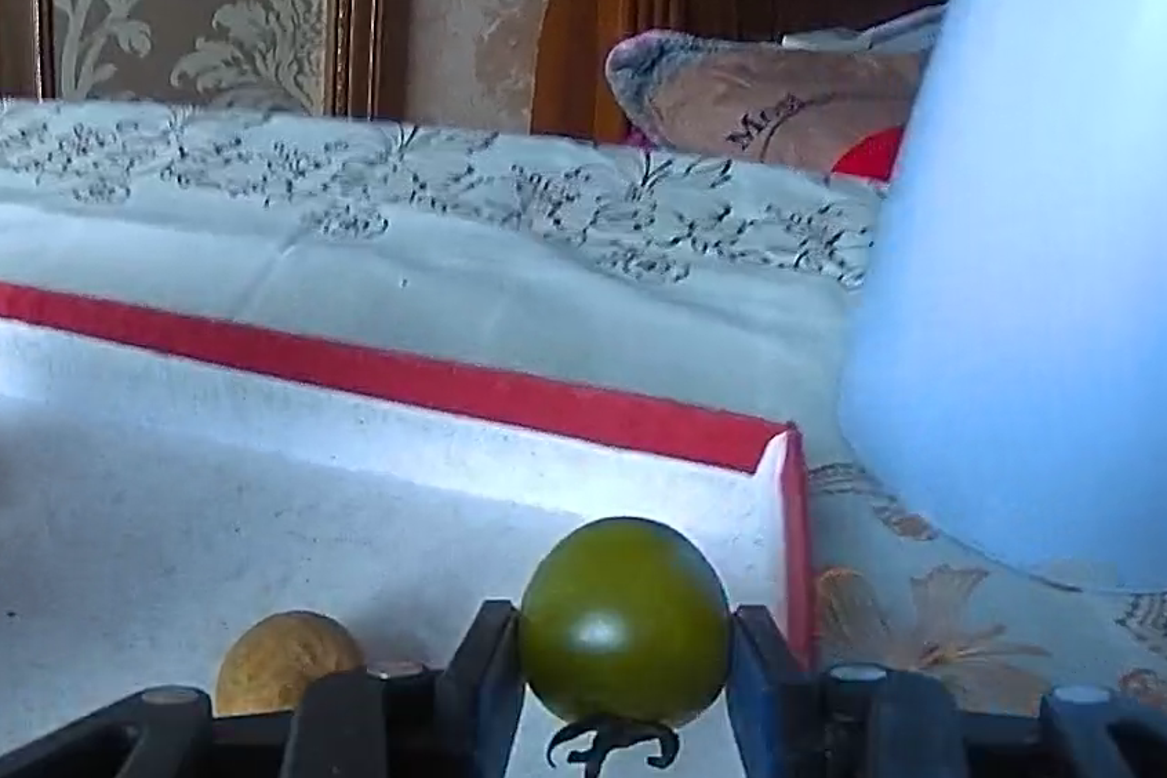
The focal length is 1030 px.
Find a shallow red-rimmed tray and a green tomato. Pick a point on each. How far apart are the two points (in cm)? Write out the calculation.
Shallow red-rimmed tray: pixel (75, 494), depth ≈ 23.5 cm
Green tomato: pixel (626, 613), depth ≈ 13.3 cm
Offset across the image ≈ 14.0 cm
Depth offset = 23.5 − 13.3 = 10.2 cm
Total distance = √(offset across the image² + depth offset²) = √(14.0² + 10.2²) = 17.3 cm
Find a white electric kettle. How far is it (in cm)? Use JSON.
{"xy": [1118, 290], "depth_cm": 23.6}
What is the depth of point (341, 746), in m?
0.08
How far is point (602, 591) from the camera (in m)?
0.14
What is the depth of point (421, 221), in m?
0.41
